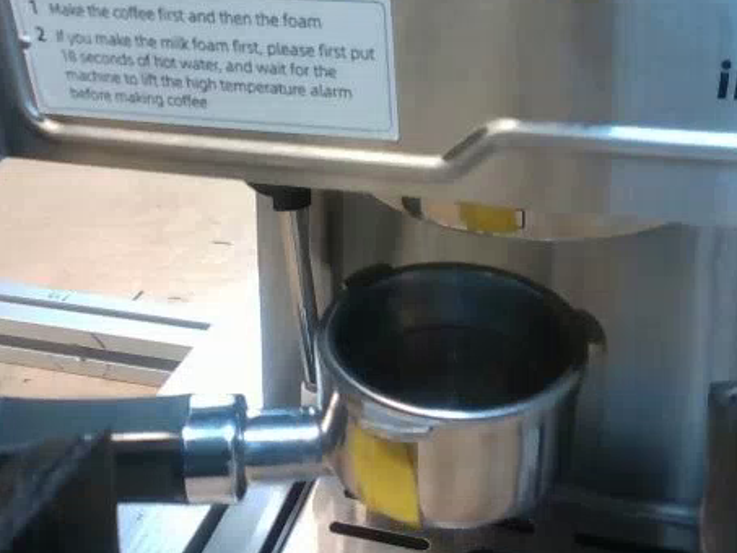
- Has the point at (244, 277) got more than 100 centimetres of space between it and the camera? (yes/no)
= No
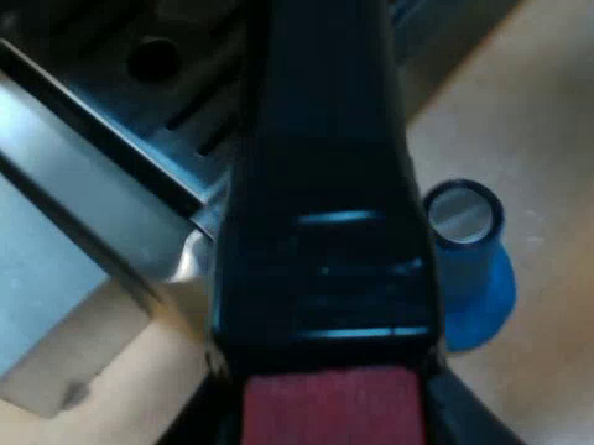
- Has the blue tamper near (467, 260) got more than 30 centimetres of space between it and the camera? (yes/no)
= No
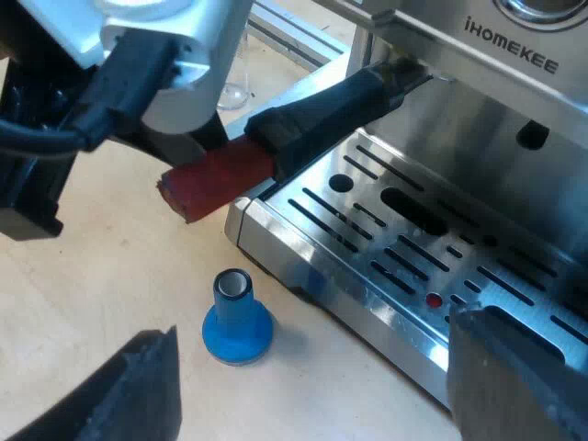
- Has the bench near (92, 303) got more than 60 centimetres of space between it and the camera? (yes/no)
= No
